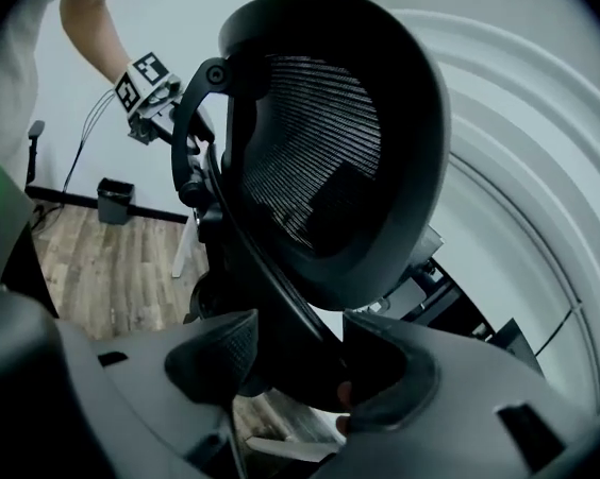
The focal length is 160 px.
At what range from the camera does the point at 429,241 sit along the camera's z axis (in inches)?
21.02

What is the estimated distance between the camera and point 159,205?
1137 mm

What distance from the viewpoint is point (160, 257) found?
0.993 metres

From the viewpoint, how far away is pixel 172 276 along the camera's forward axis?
98.7 centimetres

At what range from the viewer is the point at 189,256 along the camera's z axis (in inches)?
47.70

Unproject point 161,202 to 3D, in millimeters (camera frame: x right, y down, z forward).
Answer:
(-1222, -310, 1137)

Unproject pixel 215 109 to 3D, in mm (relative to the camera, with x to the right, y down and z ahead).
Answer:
(-592, -886, 839)

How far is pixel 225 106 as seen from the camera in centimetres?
85.7

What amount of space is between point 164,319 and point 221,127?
1335mm

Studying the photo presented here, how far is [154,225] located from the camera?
3.634 feet

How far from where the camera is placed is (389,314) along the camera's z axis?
2.183 feet

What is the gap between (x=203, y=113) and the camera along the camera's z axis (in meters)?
0.220

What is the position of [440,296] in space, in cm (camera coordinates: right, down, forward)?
(89.2, 38.0, 80.1)
